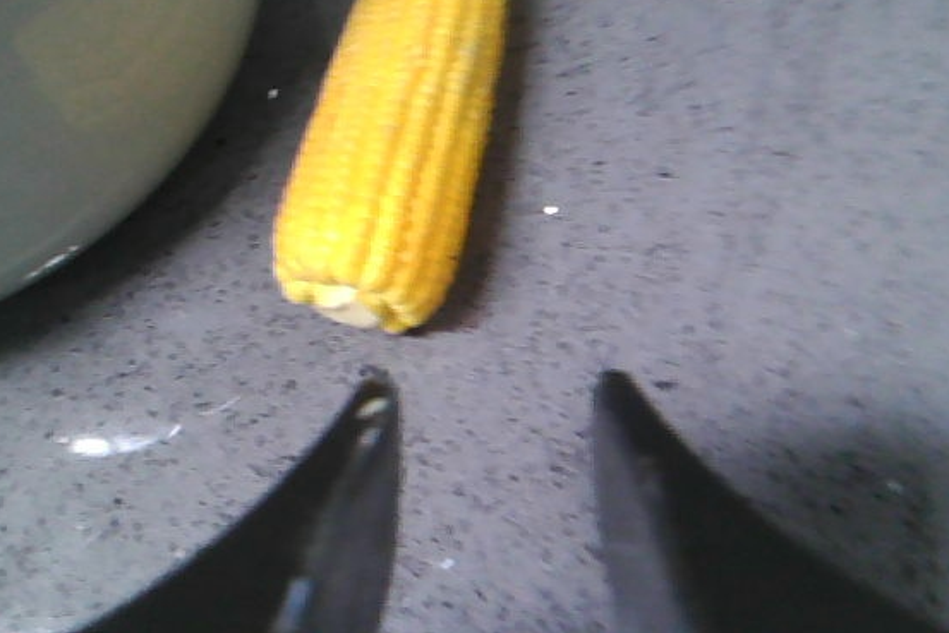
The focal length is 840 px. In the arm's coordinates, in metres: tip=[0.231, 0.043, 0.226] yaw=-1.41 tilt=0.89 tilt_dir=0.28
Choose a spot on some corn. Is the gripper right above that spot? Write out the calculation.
Corn: at (371, 223)
Spot straight below the gripper: (568, 545)
Offset right in the image ≈ -0.041 m
Offset up in the image ≈ 0.071 m
Image right, in the arm's axes = (cos(yaw), sin(yaw)) = (cos(-1.41), sin(-1.41)) = (0.160, -0.987)
Image up, in the arm's axes = (-sin(yaw), cos(yaw)) = (0.987, 0.160)
Move = offset right × image right + offset up × image up = -0.041 × (0.160, -0.987) + 0.071 × (0.987, 0.160) = (0.064, 0.052) m
Target = tip + move = (0.231, 0.043) + (0.064, 0.052) = (0.295, 0.095) m
Length of the move = √(0.064² + 0.052²) = 0.082 m
Lined up (within 0.02 m)? 0.082 ≥ 0.02, so no
